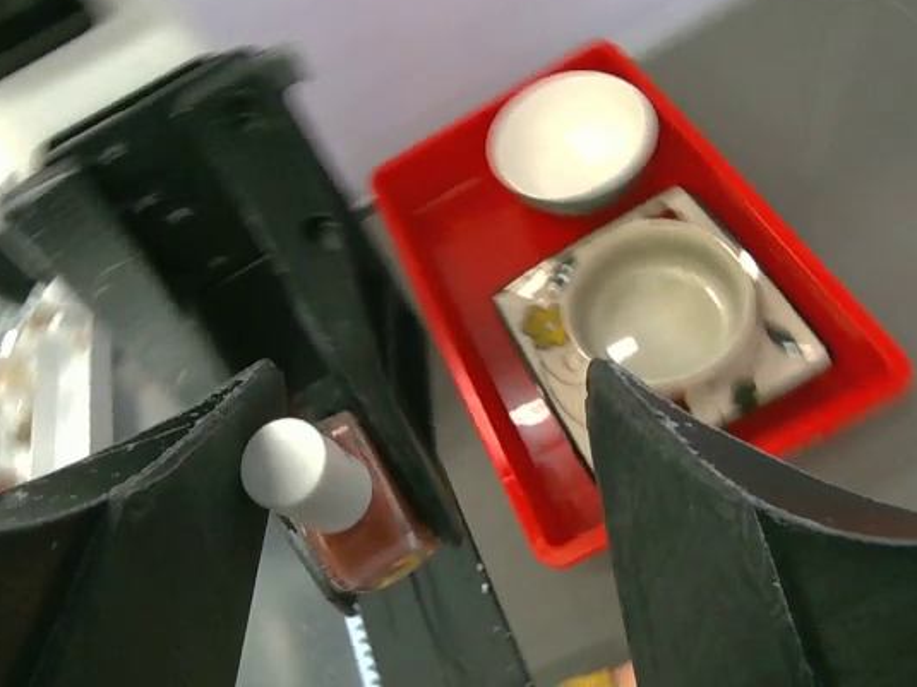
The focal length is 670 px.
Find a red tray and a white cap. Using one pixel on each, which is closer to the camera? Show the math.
Red tray: at (467, 237), depth: about 72.3 cm
White cap: at (300, 473), depth: about 11.7 cm
Comparison: 11.7 < 72.3
Closer to the camera: white cap
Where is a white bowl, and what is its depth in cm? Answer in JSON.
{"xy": [575, 137], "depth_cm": 65.7}
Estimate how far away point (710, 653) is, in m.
0.079
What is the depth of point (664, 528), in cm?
9.5
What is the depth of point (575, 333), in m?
0.549
